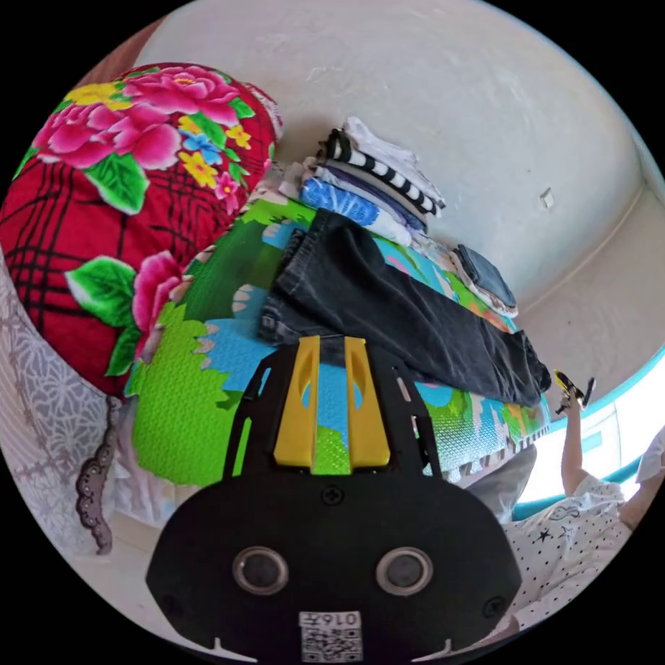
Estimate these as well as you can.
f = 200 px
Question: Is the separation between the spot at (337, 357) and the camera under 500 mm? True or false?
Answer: True

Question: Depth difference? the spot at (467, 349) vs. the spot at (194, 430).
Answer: 335 mm

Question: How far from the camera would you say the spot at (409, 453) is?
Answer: 60 mm

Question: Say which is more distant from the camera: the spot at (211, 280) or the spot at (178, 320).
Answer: The spot at (211, 280)

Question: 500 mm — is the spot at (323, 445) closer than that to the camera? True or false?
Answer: True

